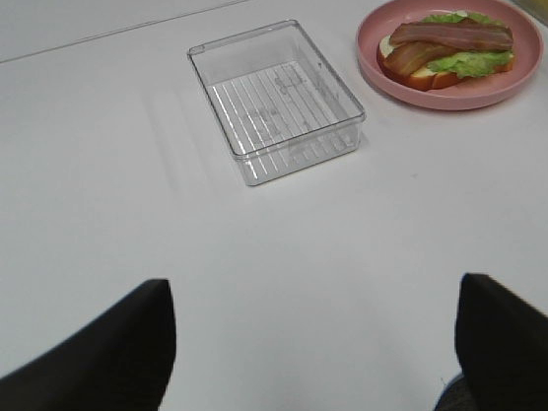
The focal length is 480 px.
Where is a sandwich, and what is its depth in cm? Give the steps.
Position in the image: (437, 51)
Endpoints: (379, 66), (511, 32)
Apparent span = sqrt((511 - 379)^2 + (66 - 32)^2) = 136 px
True span: about 15.2 cm
Depth = focal length * true span / apparent span = 480 * 15.2 / 136 = 53.6 cm
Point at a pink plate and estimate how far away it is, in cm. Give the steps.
Position in the image: (485, 91)
Endpoints: (357, 50), (542, 50)
Apparent span = 542 - 357 = 185 px
True span: about 20.4 cm
Depth = focal length * true span / apparent span = 480 * 20.4 / 185 = 52.9 cm
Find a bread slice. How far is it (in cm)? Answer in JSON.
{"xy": [424, 80], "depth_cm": 53.3}
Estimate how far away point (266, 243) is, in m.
0.43
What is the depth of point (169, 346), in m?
0.11
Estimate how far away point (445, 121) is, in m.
0.52
